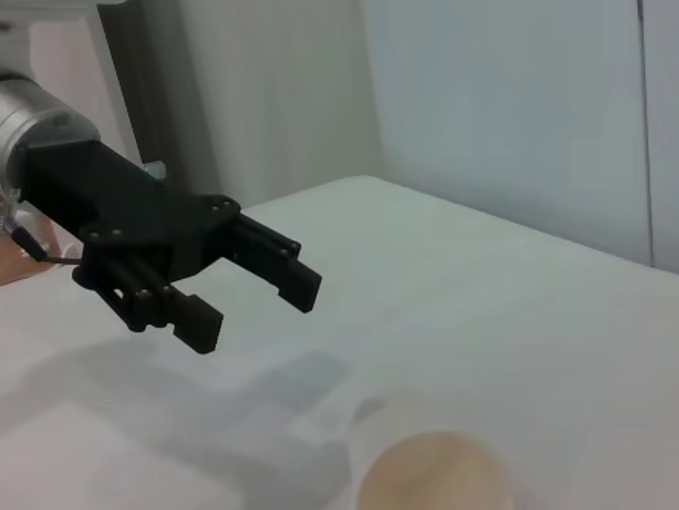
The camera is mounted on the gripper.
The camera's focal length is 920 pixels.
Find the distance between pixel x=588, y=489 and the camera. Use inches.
18.9in.
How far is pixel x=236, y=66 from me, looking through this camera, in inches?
63.8in.
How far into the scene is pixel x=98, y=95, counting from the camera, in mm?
1889mm.
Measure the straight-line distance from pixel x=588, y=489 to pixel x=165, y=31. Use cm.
159.3cm.
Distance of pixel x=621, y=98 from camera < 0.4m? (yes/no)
No.
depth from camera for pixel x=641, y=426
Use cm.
52.3cm.
